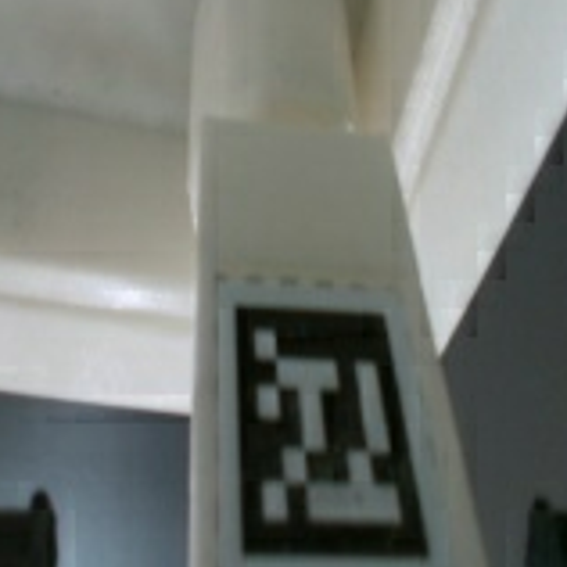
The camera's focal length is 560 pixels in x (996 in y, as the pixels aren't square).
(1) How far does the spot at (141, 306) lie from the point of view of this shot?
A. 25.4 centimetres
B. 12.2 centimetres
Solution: B.
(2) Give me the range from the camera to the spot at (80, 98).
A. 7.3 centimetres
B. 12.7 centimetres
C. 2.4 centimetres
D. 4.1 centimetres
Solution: B.
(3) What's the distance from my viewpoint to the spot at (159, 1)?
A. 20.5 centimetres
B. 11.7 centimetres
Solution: B.
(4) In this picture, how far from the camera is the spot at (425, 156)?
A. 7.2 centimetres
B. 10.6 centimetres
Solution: B.
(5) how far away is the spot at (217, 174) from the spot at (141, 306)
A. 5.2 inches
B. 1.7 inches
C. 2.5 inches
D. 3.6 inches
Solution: B.
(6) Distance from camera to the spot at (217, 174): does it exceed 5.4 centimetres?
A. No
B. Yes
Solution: B.
